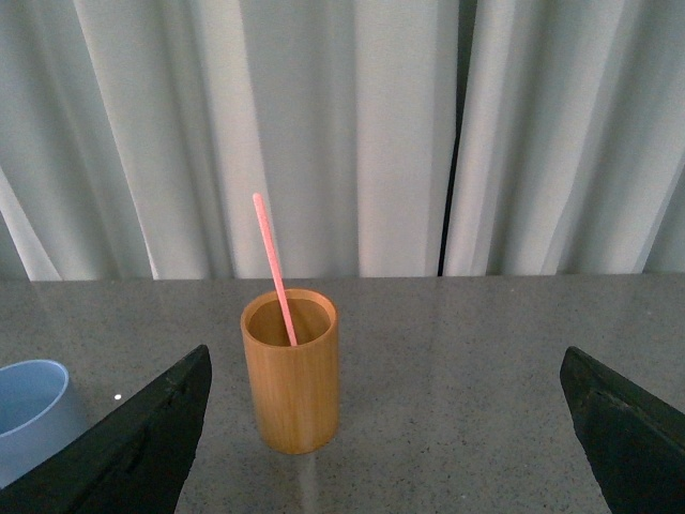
Question: Seen from the camera, which is farther off, the spot at x=88, y=389 or the spot at x=438, y=495?
[1] the spot at x=438, y=495 [2] the spot at x=88, y=389
Answer: 2

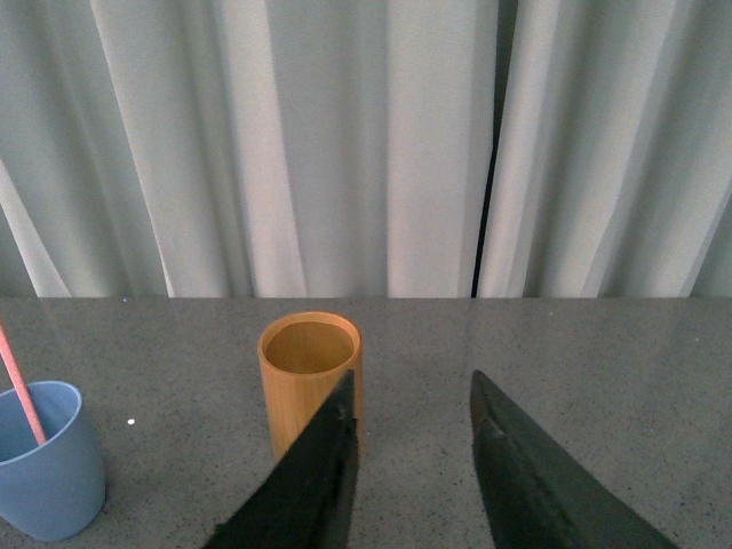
Question: Seen from the camera, which is farther off, the spot at x=199, y=56 or the spot at x=389, y=453?
[1] the spot at x=199, y=56 [2] the spot at x=389, y=453
Answer: 1

